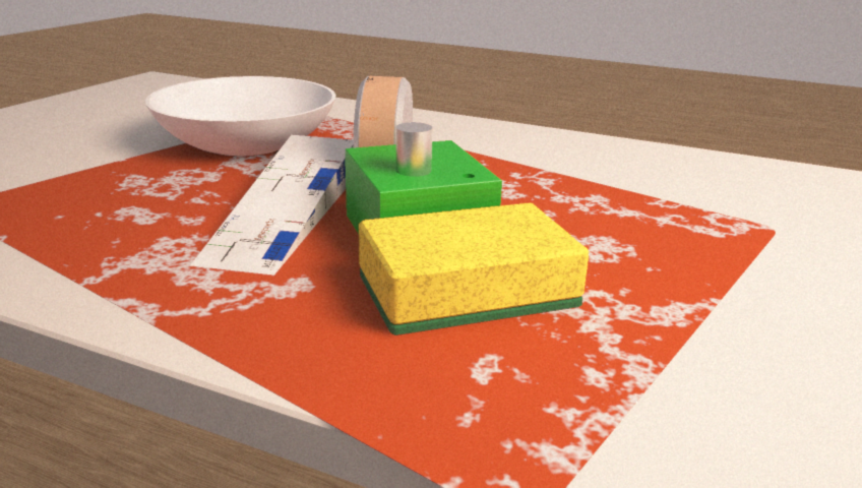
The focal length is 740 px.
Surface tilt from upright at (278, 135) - 38°
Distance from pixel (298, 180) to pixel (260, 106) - 22.0 cm
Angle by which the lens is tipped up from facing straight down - 65°
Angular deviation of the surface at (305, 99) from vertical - 34°
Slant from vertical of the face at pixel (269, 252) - 80°
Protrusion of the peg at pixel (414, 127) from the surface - 2.8 cm
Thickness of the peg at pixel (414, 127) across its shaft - 2.3 cm
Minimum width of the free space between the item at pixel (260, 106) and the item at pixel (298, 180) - 1.2 cm
